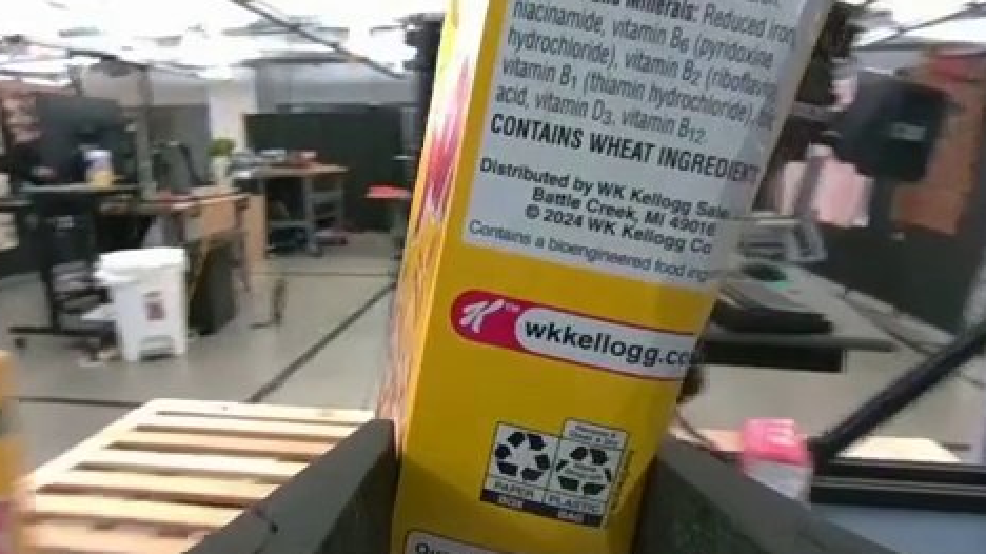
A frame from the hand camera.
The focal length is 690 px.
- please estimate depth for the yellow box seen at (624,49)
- Along the camera's viewing axis, the yellow box seen at (624,49) is 0.08 m out.
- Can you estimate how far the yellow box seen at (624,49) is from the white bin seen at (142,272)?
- distance from the white bin seen at (142,272) to the yellow box seen at (624,49) is roughly 4.00 m
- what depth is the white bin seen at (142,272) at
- Looking through the camera, the white bin seen at (142,272) is about 3.70 m away.
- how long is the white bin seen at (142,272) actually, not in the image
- Judging from the image, the white bin seen at (142,272) is about 0.60 m long.
